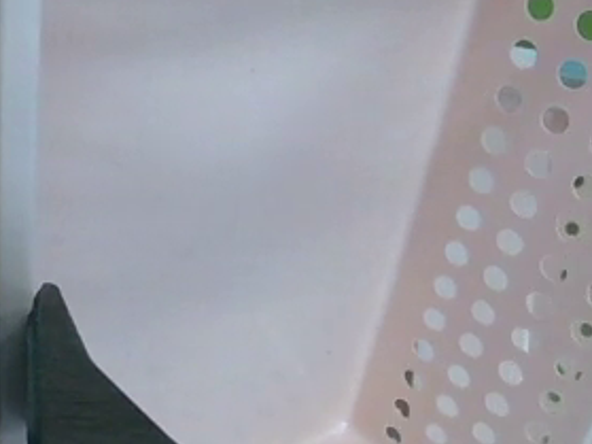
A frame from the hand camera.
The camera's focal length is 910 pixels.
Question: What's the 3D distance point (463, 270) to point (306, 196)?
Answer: 0.06 meters

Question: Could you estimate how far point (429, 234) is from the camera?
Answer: 0.30 meters

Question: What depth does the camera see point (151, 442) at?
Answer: 0.08 meters

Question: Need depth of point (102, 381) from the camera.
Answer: 0.10 meters

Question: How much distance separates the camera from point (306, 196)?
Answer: 0.27 meters

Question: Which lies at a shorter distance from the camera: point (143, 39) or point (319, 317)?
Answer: point (143, 39)

